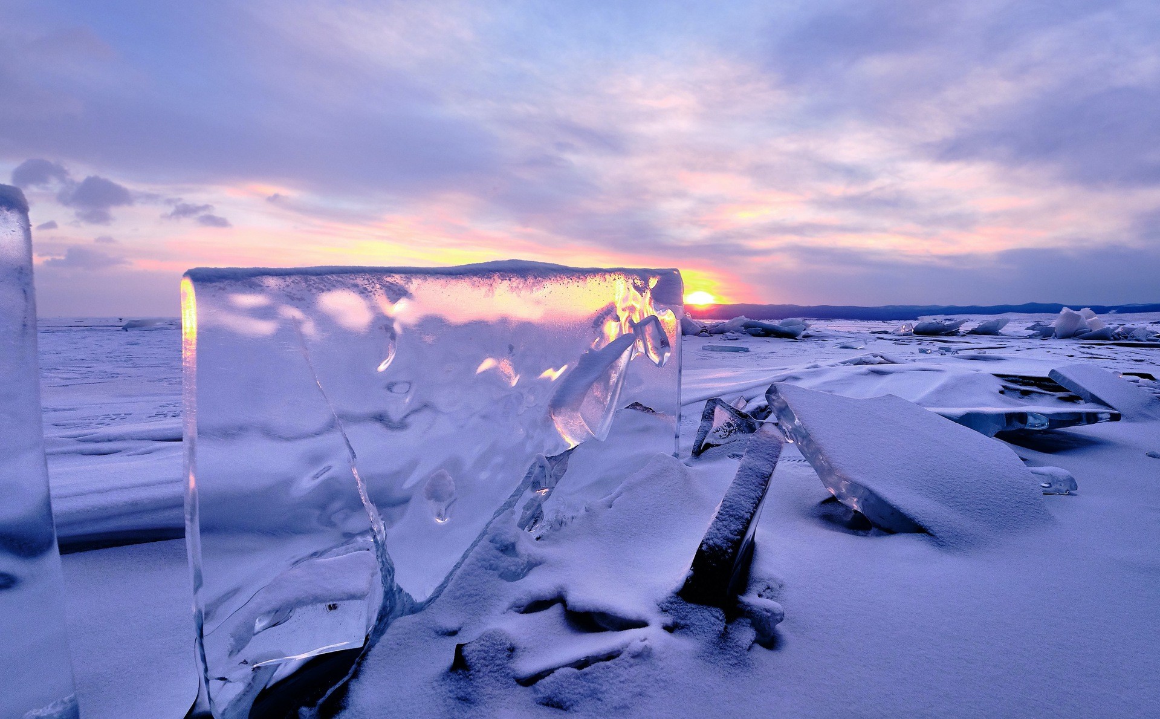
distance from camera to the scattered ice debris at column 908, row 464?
around 6.8 feet
